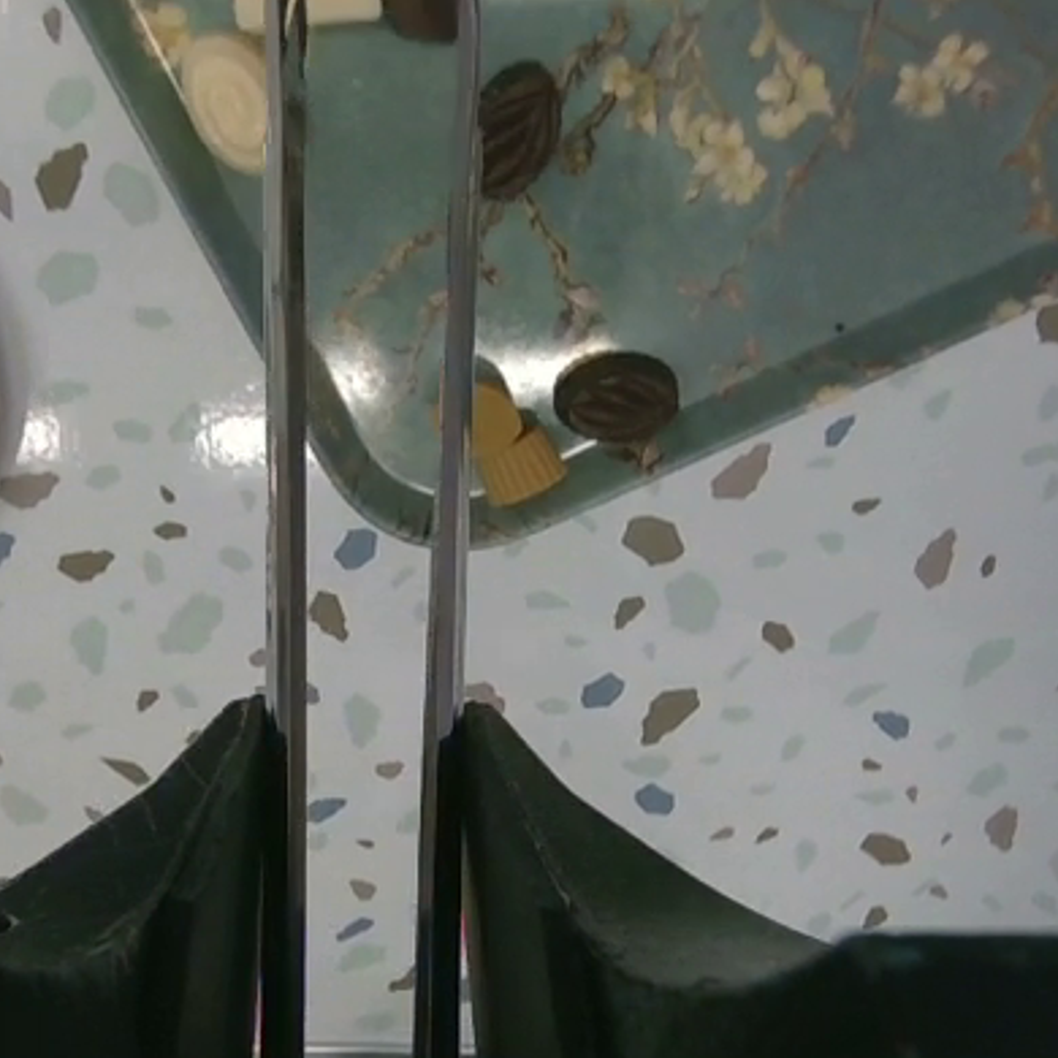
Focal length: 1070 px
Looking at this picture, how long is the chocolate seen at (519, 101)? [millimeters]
32mm.

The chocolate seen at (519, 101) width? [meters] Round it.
0.02m.

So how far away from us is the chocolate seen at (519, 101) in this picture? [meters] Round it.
0.27m.

